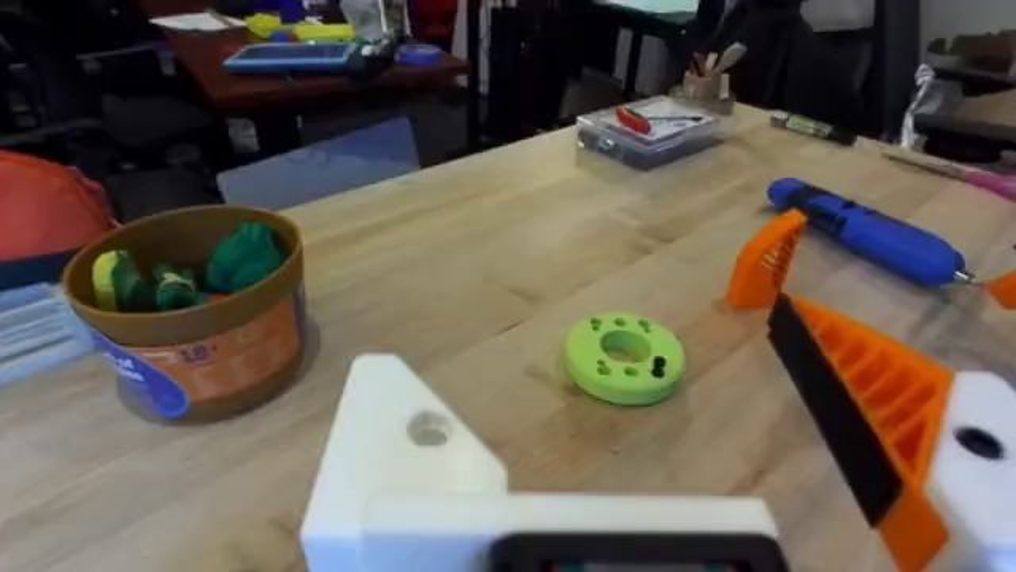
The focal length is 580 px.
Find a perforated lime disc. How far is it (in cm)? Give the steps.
Pixel: (623, 350)
Opposite edges: (565, 359), (685, 359)
Span in the image = 685 − 565 = 120 px
Real span ≈ 8.8 cm
Depth = focal length × real span / span in the image = 580 × 8.8 / 120 = 42.5 cm
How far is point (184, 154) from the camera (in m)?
2.398
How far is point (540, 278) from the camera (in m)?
0.545
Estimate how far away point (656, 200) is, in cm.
69.1
